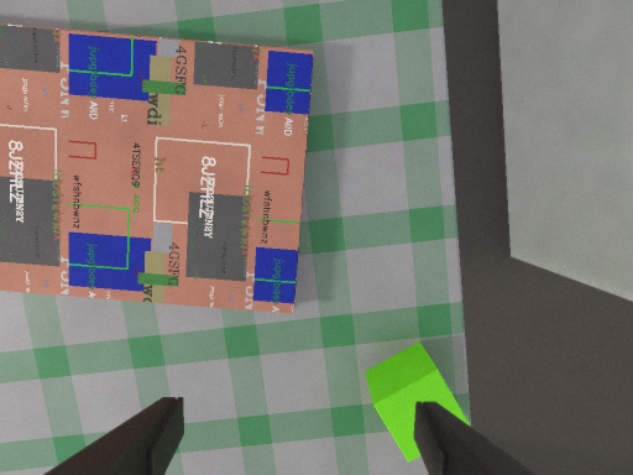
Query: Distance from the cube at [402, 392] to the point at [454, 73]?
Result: 31.2 inches.
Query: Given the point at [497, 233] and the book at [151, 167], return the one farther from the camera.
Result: The point at [497, 233].
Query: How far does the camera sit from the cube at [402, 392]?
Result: 7.7 inches.
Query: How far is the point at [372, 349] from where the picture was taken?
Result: 9.1 inches.
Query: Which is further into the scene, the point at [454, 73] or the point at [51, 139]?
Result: The point at [454, 73].
